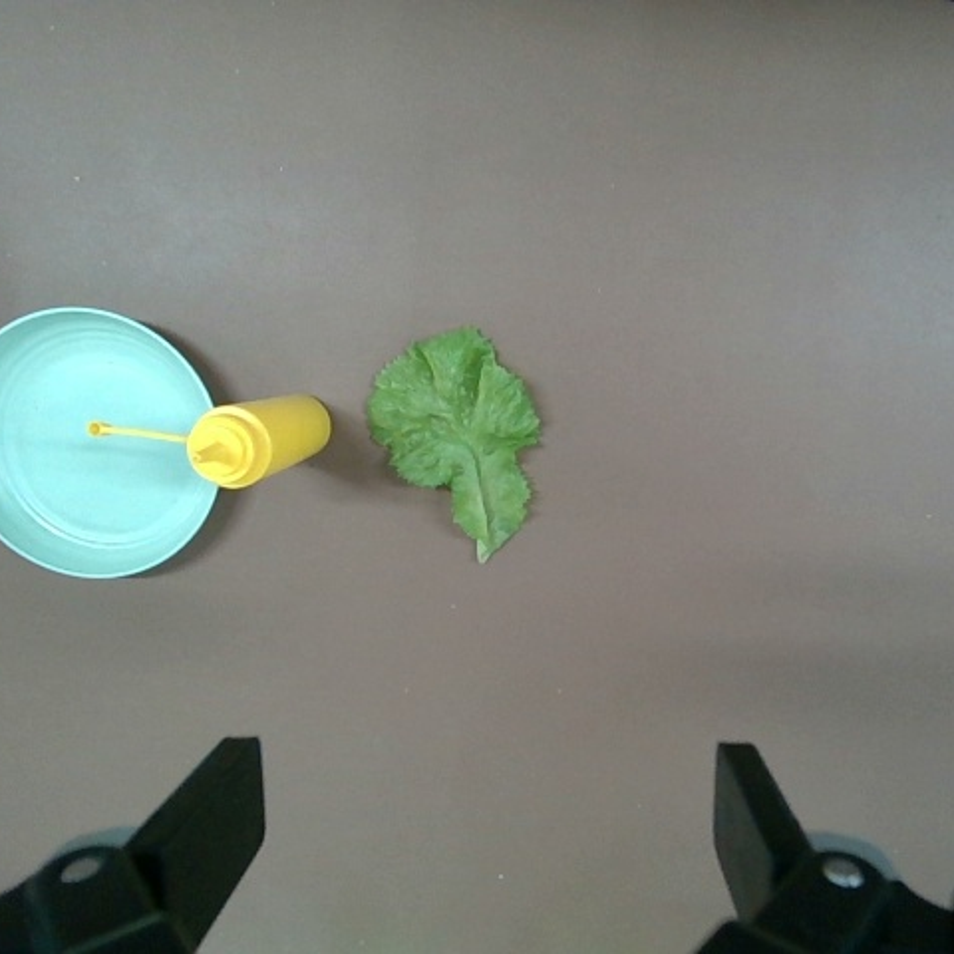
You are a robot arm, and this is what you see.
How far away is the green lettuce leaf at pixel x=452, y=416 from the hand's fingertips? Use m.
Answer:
Roughly 0.42 m.
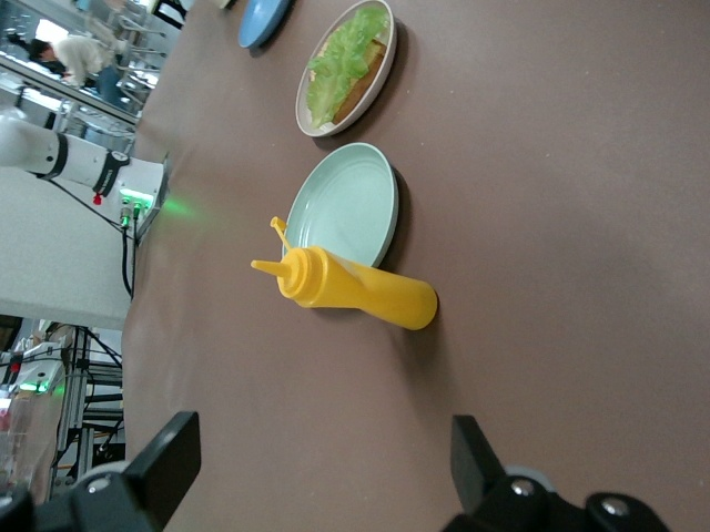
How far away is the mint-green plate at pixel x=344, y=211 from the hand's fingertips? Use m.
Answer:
Roughly 0.39 m.
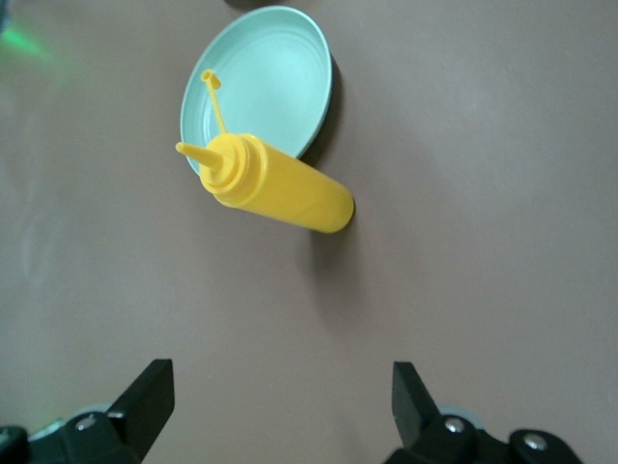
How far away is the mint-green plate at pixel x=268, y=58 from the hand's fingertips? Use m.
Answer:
Roughly 0.36 m.
